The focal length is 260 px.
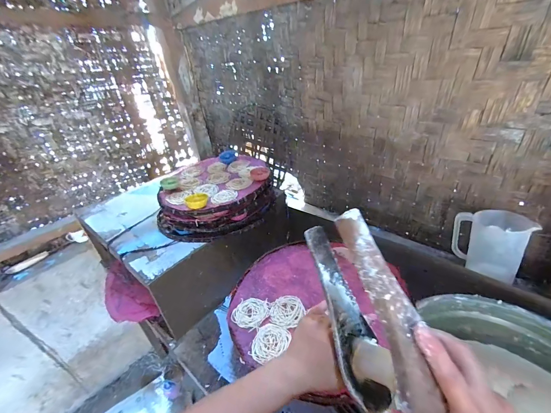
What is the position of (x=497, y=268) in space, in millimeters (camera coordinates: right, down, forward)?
(541, 152, 629)

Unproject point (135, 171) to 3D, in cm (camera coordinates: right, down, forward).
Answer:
(-71.9, -18.2, 132.6)

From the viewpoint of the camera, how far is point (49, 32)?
0.944 meters

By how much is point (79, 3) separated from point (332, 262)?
4.385 ft

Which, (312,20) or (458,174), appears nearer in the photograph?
(458,174)

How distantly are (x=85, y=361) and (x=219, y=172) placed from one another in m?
1.197

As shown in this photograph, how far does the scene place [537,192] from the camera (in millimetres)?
593

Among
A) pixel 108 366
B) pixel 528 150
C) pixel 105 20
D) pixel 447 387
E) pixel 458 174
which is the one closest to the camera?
pixel 447 387

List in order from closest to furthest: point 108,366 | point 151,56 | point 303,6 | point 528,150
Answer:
point 528,150 → point 303,6 → point 151,56 → point 108,366

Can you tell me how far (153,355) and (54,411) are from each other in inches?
17.54

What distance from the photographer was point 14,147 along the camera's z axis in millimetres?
986

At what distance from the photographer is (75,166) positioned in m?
1.151

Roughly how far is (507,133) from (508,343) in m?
0.462

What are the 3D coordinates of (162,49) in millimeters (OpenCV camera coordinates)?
(-532, -735, 1212)

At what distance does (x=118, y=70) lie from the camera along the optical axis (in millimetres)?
1154

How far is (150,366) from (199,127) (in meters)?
1.356

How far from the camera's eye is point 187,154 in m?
1.473

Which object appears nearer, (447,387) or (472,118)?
(447,387)

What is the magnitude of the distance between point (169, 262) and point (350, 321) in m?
0.535

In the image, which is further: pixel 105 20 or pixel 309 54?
pixel 105 20

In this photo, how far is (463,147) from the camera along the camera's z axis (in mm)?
640

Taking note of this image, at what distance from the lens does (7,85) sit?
92.8cm

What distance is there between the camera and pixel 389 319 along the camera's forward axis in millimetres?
214
